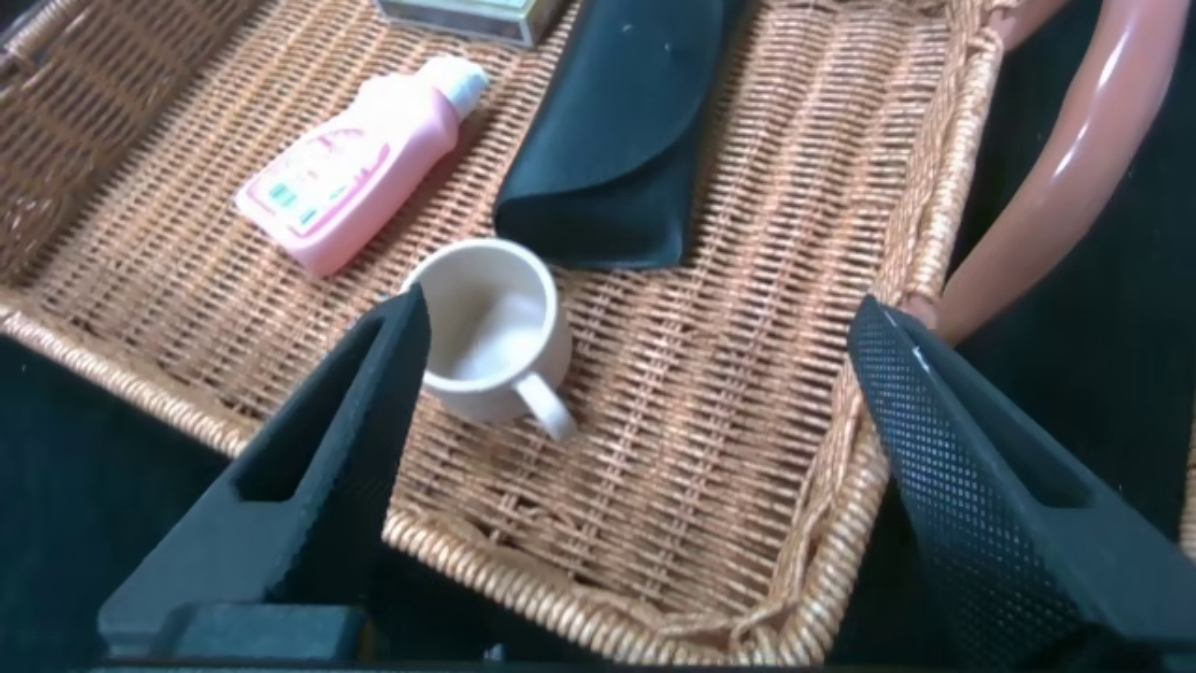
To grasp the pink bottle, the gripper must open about 4.6 centimetres.
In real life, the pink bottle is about 11.3 centimetres long.
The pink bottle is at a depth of 24.7 centimetres.
